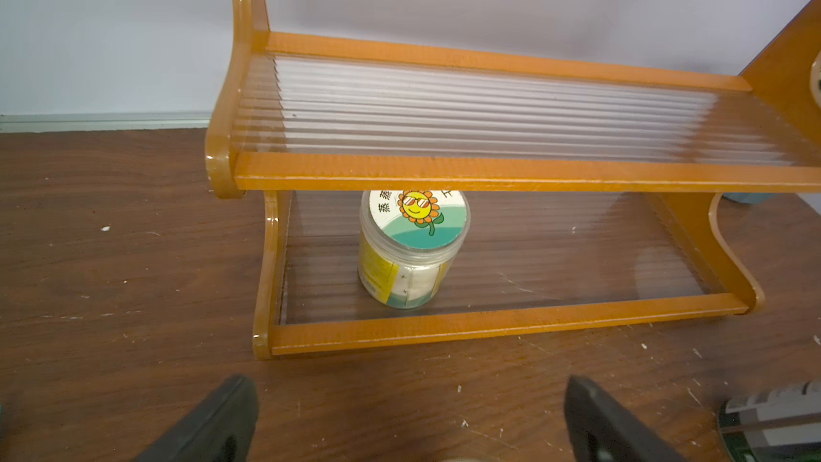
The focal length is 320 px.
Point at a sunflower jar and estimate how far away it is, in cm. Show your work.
Pixel: (412, 222)
Endpoints: (359, 249), (458, 249)
Span in pixels = 458 - 359 = 99 px
Physical span ≈ 7.7 cm
Depth = focal length · physical span / span in pixels = 320 · 7.7 / 99 = 24.9 cm
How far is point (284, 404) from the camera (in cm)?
24.3
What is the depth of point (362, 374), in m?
0.263
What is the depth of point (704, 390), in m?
0.297
